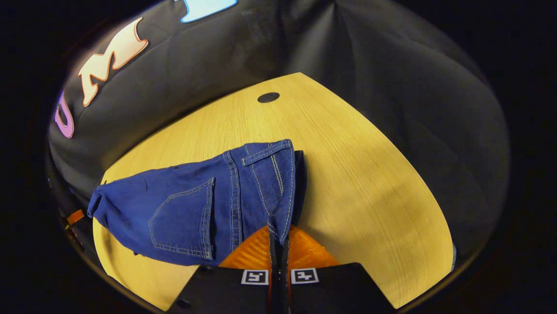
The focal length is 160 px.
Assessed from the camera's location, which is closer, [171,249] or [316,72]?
[171,249]

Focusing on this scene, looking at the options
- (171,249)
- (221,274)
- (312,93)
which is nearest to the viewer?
(221,274)

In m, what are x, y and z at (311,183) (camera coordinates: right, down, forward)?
(0.040, 0.037, 0.183)

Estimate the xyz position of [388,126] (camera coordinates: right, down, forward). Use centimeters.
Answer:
(33.3, -10.9, 38.0)

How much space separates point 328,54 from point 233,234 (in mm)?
563

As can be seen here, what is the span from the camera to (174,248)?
14.0 centimetres

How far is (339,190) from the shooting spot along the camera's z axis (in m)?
0.169

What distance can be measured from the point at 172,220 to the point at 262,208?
145 millimetres

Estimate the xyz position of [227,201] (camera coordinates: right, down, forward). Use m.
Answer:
(-0.064, 0.063, 0.181)

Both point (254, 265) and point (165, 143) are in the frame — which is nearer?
point (254, 265)

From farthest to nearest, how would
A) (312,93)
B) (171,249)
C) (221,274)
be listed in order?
1. (312,93)
2. (171,249)
3. (221,274)

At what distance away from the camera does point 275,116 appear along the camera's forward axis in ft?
0.956

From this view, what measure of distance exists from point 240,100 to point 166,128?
284 mm

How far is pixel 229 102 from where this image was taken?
39.1 centimetres

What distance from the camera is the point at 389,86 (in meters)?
0.302

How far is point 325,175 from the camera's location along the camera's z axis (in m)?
0.186

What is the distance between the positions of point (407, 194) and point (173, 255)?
0.324 meters

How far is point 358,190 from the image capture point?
6.38 inches

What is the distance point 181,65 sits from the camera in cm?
29.6

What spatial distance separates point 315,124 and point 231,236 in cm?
22.4

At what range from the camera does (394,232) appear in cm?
11.5

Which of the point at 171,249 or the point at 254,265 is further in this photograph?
the point at 171,249

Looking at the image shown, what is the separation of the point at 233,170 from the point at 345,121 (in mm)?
200
